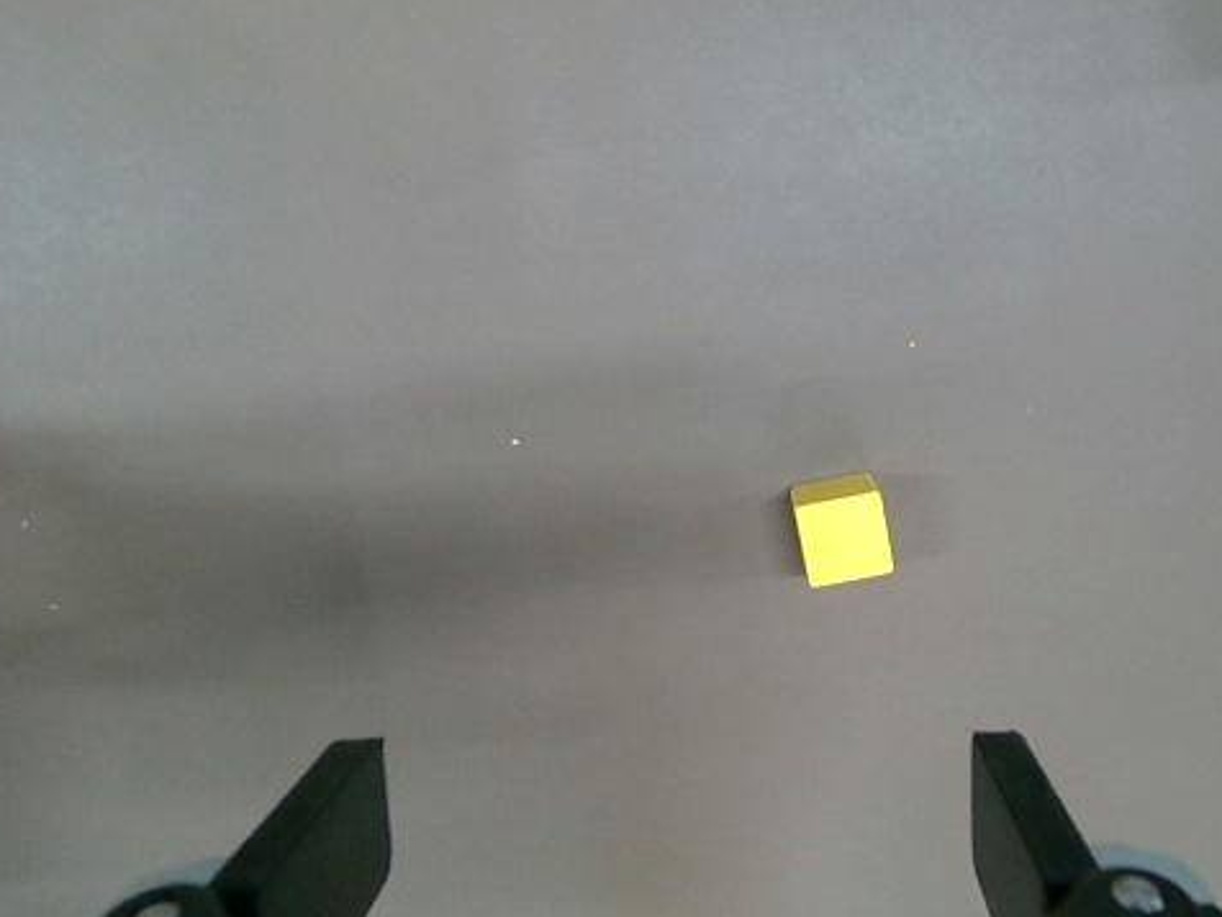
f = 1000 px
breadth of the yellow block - 0.049 m
